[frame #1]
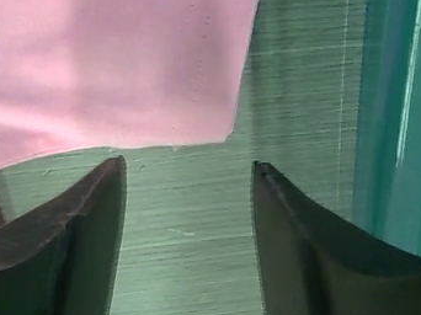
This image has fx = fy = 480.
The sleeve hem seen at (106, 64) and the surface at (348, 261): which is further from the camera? The sleeve hem seen at (106, 64)
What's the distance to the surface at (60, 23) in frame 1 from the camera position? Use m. 0.169 metres
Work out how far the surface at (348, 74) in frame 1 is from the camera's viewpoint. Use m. 0.195 metres
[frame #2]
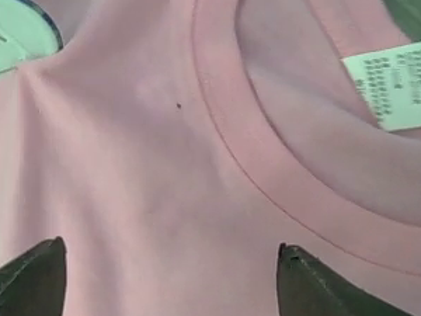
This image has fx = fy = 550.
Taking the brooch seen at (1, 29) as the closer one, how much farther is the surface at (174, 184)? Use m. 0.043 metres
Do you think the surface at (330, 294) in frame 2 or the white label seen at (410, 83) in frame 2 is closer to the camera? The surface at (330, 294) in frame 2
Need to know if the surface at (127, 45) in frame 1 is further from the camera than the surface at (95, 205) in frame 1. Yes
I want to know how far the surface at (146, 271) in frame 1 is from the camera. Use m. 0.240 metres
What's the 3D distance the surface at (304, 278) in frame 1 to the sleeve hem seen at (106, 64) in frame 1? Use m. 0.125 metres
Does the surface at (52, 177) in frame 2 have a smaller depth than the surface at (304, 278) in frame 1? No
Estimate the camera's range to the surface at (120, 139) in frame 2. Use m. 0.225 metres
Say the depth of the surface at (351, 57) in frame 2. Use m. 0.212 metres
